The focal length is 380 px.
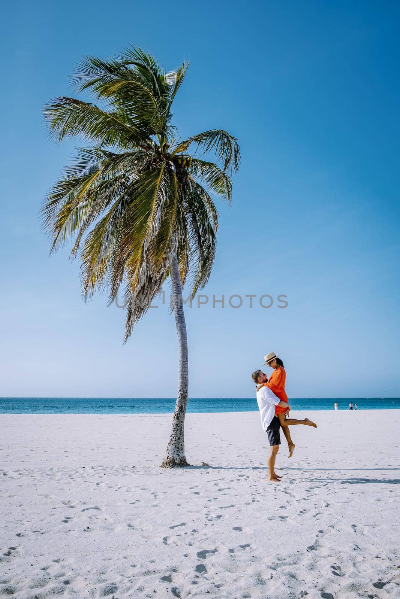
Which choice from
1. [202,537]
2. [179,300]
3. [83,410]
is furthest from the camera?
[83,410]

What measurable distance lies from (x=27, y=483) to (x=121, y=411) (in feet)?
153

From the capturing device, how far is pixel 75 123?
8344 mm

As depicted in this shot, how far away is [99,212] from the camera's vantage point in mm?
8445

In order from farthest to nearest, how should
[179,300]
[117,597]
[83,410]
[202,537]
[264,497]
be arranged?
[83,410]
[179,300]
[264,497]
[202,537]
[117,597]

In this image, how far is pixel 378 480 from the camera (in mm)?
6191

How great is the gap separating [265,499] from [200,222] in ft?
19.5

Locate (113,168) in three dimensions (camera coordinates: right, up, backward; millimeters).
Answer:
(-1793, 2709, -7918)

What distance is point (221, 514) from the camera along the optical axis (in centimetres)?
457

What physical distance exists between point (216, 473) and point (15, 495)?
130 inches

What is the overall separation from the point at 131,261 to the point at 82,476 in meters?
3.96

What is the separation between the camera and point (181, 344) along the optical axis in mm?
8023

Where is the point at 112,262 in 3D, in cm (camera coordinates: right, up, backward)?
(-210, 87, -918)

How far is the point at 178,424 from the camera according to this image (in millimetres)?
7609

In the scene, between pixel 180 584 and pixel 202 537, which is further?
pixel 202 537

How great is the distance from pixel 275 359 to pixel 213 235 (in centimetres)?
373

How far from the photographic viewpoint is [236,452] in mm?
9422

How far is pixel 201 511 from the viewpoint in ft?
15.4

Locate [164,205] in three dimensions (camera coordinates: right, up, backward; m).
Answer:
(-0.74, 1.94, -7.95)

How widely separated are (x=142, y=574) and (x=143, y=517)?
147 cm

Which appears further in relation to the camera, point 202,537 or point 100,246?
point 100,246

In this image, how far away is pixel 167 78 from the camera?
9477 mm

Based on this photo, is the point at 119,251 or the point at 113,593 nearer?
the point at 113,593
